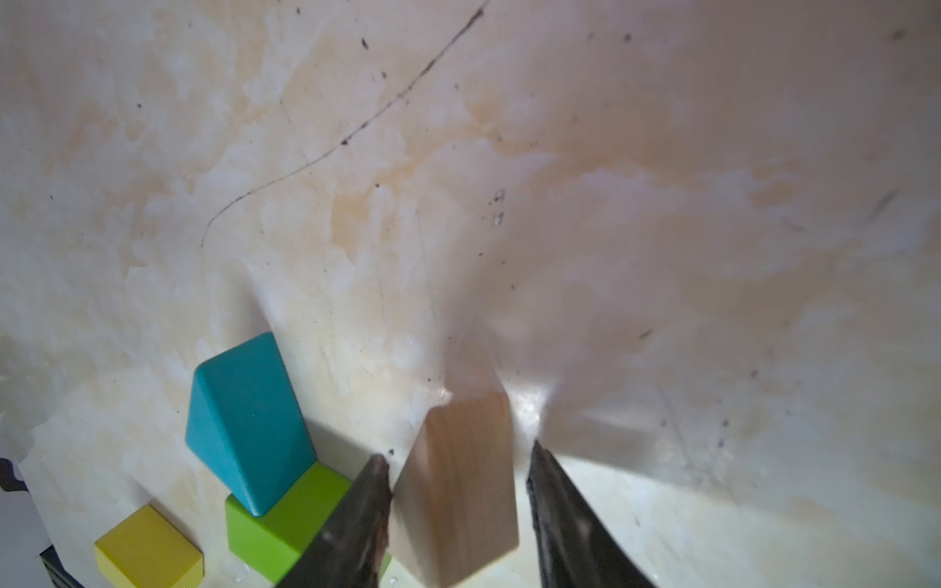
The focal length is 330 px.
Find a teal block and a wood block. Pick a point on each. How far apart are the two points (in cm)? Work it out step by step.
Teal block: at (246, 431), depth ~ 12.4 cm
Wood block: at (452, 521), depth ~ 8.3 cm
Gap across the image ~ 7.8 cm
Depth gap = 12.4 - 8.3 = 4.1 cm
Distance = sqrt(gap across the image**2 + depth gap**2) = sqrt(7.8**2 + 4.1**2) = 8.8 cm
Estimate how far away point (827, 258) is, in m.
0.067
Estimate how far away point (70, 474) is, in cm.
28.9
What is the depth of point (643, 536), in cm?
9.8
